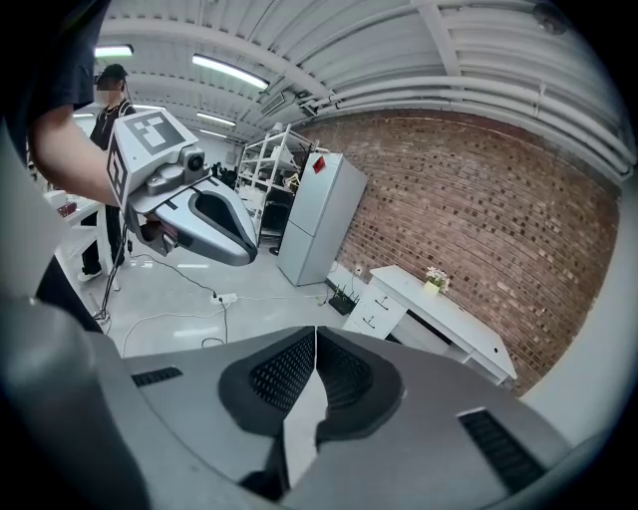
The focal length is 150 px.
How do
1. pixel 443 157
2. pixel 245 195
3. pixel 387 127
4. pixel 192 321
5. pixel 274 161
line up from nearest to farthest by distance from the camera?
pixel 192 321
pixel 443 157
pixel 387 127
pixel 245 195
pixel 274 161

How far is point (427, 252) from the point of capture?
129.1cm

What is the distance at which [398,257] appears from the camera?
1.51 meters

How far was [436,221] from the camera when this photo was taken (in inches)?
48.07

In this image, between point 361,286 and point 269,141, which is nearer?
point 361,286

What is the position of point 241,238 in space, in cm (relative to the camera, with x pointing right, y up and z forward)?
(-8.1, 1.7, 15.2)

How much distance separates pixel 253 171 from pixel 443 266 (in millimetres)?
4498

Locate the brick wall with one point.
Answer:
(469, 189)

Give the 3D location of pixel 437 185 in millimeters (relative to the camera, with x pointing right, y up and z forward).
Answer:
(1184, 682, 1187)

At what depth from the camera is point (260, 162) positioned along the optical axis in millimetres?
2792

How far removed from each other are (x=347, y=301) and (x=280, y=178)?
98.71 inches

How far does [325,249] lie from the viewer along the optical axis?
6.084 feet

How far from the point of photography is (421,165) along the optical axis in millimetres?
1279

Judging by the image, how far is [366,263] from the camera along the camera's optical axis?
5.889ft

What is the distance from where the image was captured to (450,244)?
3.712ft

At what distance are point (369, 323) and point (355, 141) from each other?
2.34 meters

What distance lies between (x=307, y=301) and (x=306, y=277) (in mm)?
315

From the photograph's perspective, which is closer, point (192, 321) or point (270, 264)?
point (192, 321)
